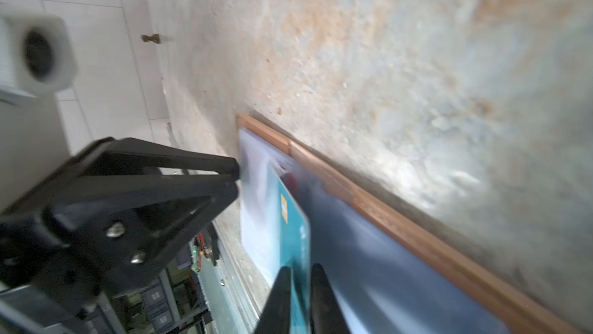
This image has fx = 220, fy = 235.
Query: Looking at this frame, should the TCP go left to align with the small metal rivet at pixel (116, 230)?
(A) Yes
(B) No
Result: A
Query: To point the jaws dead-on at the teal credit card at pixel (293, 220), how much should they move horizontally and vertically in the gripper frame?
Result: Left 0.0 inches, up 0.5 inches
